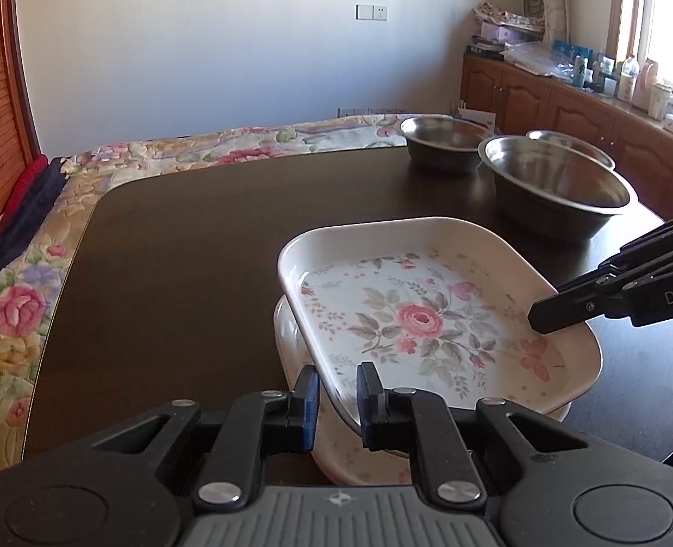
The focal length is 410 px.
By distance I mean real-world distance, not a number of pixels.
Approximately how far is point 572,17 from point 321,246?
232.1 cm

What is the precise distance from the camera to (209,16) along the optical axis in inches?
64.60

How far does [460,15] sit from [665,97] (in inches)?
51.09

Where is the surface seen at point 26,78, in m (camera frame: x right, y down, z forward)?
(-1.634, -1.038, 1.467)

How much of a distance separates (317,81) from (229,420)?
2196mm

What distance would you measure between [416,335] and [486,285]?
57 millimetres

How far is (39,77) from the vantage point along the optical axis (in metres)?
1.498

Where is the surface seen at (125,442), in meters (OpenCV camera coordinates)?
(-0.045, 0.036, 0.072)

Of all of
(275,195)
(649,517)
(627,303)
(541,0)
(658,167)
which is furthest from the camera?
(541,0)

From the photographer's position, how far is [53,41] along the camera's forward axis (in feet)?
4.658

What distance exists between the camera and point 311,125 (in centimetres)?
137.7

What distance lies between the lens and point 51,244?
28.11 inches

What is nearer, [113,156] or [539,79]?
[113,156]

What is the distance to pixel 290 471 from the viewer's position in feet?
0.599

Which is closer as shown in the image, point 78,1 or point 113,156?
point 113,156

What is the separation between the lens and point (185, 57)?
173.0cm

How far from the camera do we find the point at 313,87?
2.020m

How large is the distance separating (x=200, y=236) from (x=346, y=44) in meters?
1.976

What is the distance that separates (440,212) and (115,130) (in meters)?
2.060

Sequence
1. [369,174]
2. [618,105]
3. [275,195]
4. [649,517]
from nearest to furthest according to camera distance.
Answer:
[649,517], [275,195], [369,174], [618,105]

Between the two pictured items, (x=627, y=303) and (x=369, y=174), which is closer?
(x=627, y=303)

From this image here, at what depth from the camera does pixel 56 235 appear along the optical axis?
0.749 meters

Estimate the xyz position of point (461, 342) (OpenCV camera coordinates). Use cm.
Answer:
(6.2, 3.4, 19.3)
